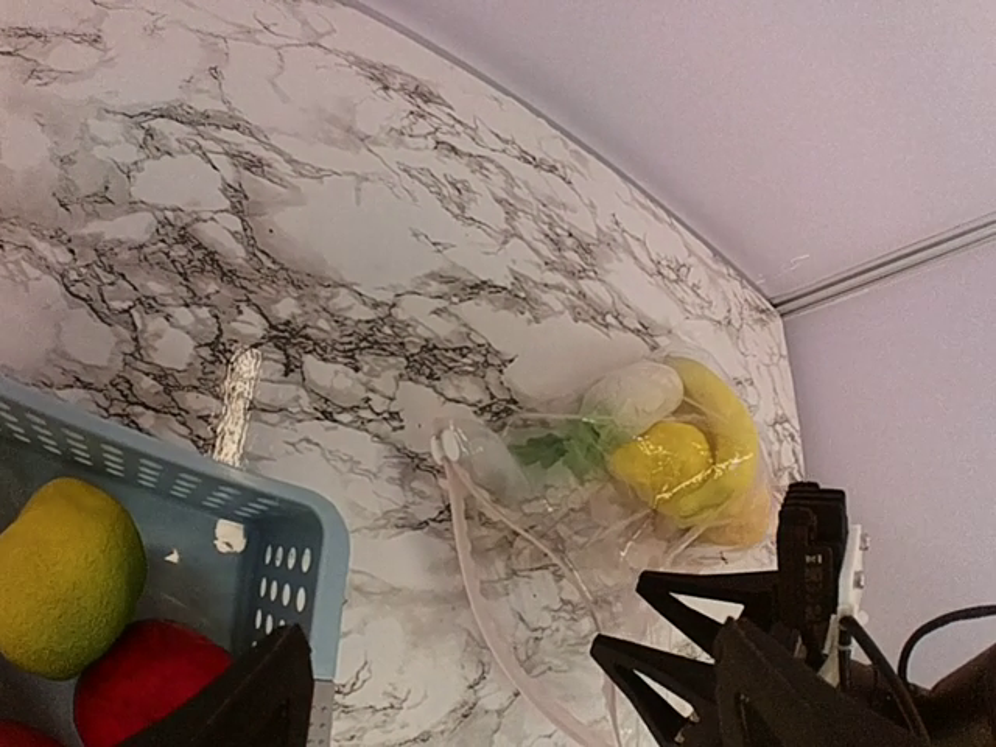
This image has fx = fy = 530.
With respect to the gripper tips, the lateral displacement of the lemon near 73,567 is 5 inches to the left.
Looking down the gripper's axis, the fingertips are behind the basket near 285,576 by 3 inches.
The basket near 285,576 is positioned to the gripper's left.
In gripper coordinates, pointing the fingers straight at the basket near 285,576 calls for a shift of 3 inches to the left and 2 inches down.
